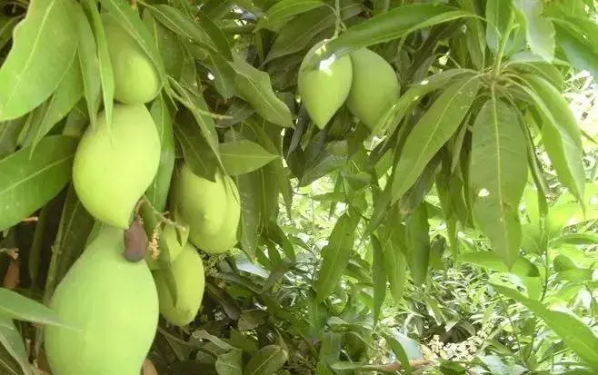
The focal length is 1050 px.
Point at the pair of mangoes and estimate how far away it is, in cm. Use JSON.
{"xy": [122, 139], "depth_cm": 106.7}
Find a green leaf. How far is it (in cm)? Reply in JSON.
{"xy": [498, 175], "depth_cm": 125.1}
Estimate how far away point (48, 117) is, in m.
1.047
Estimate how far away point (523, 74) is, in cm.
132.8
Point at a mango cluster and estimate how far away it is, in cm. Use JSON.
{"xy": [347, 85], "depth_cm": 136.1}
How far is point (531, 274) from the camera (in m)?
1.728
